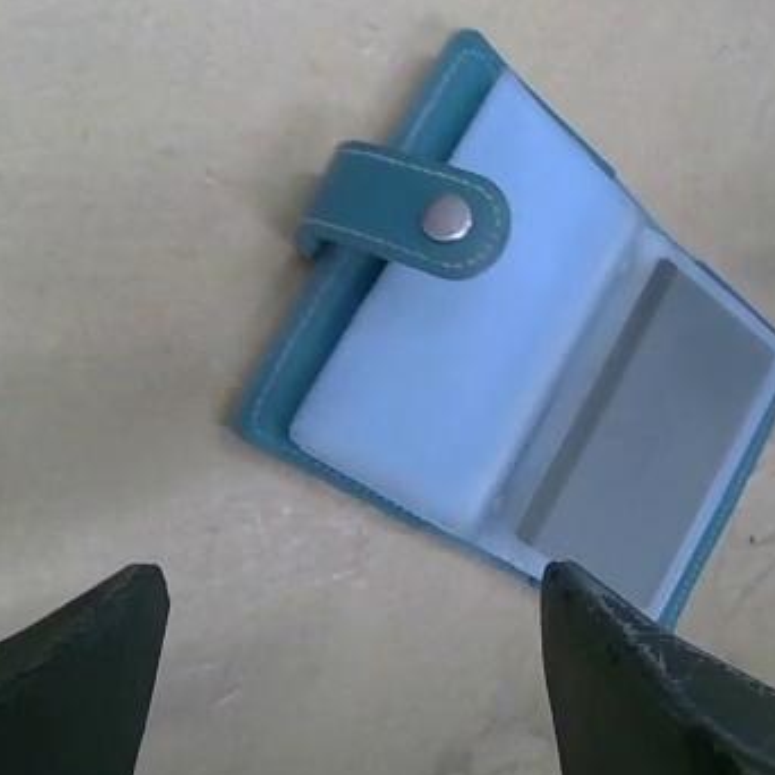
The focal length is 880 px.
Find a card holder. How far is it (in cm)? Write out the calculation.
Position in the image: (506, 363)
Opposite edges: (433, 531), (612, 173)
Apparent size = √((612 - 433)² + (531 - 173)²) = 400 px
True size ≈ 10.0 cm
Distance from the camera = focal length × true size / apparent size = 880 × 10.0 / 400 = 22.0 cm
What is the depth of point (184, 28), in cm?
17.7
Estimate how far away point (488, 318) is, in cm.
21.2
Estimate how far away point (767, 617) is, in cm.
30.3
